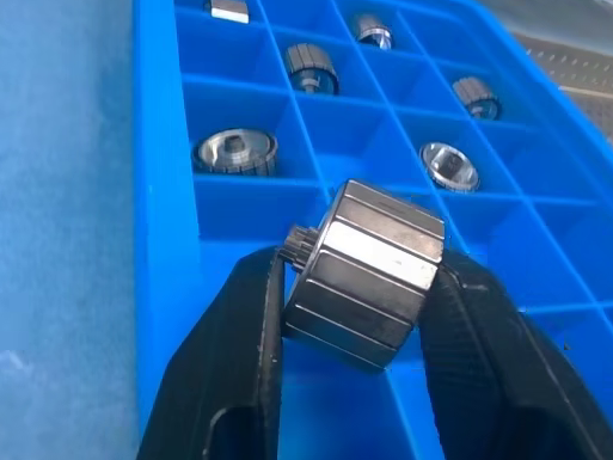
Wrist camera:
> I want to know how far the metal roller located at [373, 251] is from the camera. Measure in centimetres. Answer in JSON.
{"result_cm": 8.3}
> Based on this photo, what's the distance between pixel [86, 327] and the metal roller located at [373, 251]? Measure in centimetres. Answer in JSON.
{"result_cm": 10.4}
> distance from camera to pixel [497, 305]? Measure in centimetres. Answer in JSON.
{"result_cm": 7.3}
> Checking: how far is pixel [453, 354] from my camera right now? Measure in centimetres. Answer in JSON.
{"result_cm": 7.4}
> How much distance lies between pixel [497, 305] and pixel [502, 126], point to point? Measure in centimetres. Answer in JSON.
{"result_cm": 21.0}
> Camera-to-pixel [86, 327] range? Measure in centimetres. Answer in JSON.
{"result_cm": 14.4}
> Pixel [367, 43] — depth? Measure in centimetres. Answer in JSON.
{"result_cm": 28.7}
